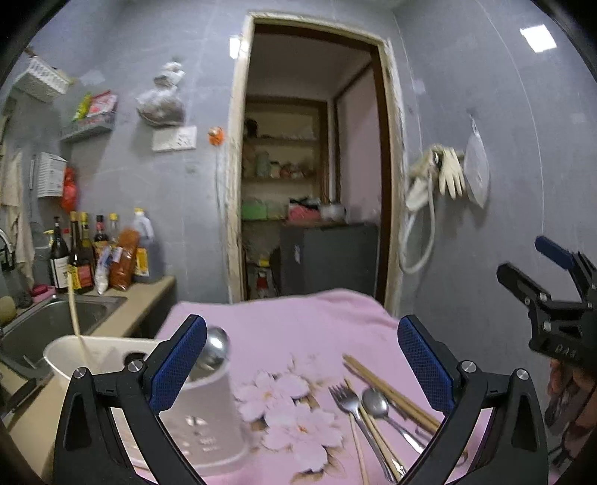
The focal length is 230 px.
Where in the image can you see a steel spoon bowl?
(216, 349)

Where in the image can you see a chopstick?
(77, 328)

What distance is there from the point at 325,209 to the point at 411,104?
0.933 meters

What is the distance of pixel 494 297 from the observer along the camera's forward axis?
57.7 centimetres

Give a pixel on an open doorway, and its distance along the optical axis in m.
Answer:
(313,179), 2.166 m

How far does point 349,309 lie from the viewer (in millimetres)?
482

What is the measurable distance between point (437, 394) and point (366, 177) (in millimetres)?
1613

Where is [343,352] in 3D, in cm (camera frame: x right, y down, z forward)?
(7.4, 17.0, 35.7)

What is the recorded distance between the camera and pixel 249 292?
6.218ft

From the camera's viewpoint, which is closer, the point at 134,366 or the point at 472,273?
the point at 134,366

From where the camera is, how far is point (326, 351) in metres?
0.361

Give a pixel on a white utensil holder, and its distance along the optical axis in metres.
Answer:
(209, 422), 0.126 metres

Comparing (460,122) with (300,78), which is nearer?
(460,122)

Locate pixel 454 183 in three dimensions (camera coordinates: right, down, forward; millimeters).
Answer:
(571, -252, 676)

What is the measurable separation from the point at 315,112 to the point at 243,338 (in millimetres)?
2263

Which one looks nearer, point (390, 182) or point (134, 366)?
point (134, 366)

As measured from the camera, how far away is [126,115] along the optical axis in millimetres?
590

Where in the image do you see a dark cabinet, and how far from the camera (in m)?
(328, 257), 1.289 m

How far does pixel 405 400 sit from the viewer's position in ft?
0.730

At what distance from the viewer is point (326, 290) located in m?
1.320

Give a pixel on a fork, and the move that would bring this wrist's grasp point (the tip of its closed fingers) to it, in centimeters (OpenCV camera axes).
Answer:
(347, 399), offset (6.1, 15.4, 11.3)

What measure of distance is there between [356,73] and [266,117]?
3.250ft

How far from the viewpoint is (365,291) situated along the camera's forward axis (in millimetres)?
1407
